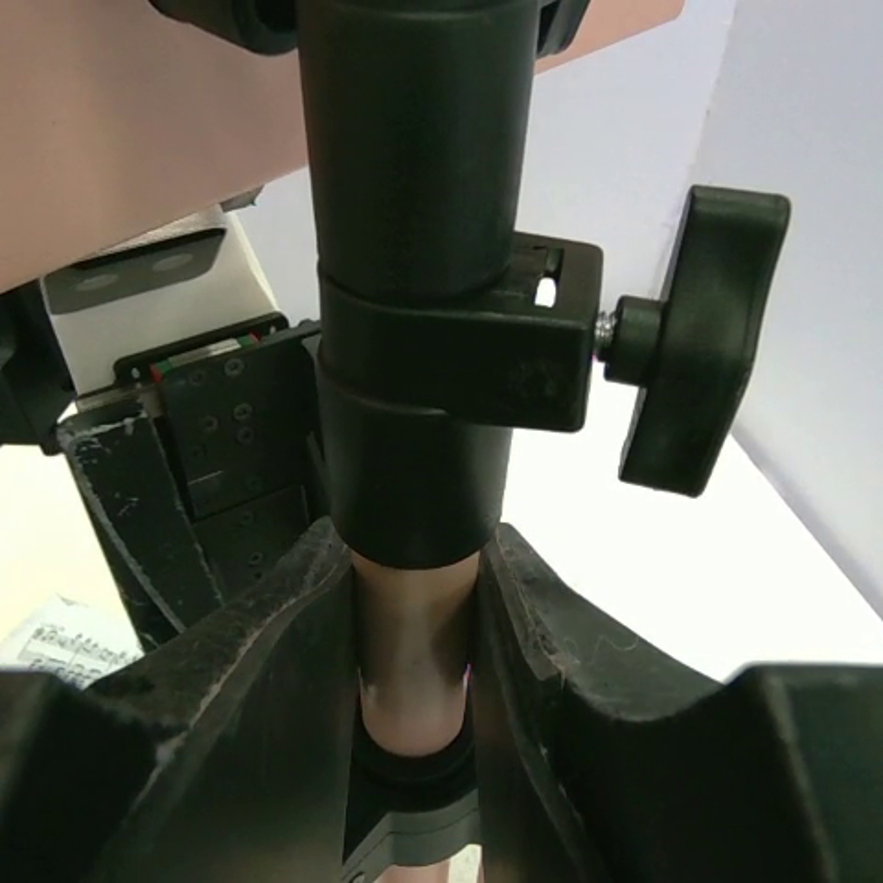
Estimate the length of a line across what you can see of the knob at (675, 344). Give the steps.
True size ≈ 3.7 cm
Endpoints: (642, 484), (714, 189)
Size in pixels = √((714 − 642)² + (484 − 189)²) = 304 px
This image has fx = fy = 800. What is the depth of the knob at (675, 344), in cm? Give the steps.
Depth = focal length × true size / size in pixels = 800 × 3.7 / 304 = 9.7 cm
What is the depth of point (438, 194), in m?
0.08
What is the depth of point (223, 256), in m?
0.20
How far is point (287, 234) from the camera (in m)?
0.73
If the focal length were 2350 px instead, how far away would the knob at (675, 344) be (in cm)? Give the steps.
Depth = focal length × true size / size in pixels = 2350 × 3.7 / 304 = 28.6 cm
